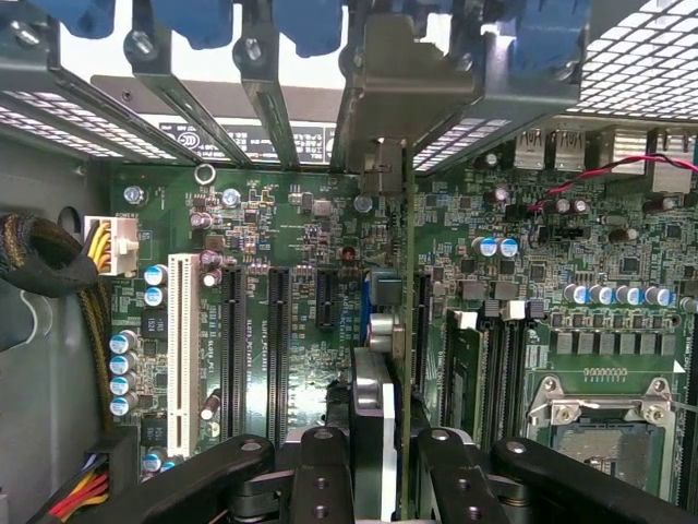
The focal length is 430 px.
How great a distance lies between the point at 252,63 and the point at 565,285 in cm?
17.7

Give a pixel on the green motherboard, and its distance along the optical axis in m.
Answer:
(283,218), 0.191 m

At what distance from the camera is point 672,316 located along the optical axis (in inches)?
8.12

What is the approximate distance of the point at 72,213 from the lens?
0.174 metres

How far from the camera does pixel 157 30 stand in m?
0.078

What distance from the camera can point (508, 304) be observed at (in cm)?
18.3

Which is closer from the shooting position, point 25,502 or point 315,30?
point 315,30

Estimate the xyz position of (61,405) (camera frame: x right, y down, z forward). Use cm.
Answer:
(-11.2, 5.4, 16.5)

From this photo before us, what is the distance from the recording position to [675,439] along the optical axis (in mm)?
211

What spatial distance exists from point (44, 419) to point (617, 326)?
247mm

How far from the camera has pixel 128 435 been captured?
7.23 inches

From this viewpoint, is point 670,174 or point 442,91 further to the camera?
point 670,174

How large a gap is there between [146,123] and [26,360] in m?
0.094

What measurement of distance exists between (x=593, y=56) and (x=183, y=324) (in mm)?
168

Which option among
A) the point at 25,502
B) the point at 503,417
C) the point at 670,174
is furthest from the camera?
the point at 503,417

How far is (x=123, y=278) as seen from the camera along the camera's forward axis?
0.187 m

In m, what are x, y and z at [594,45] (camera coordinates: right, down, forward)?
(0.061, -0.055, 0.104)

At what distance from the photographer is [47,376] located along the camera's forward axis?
0.516 ft
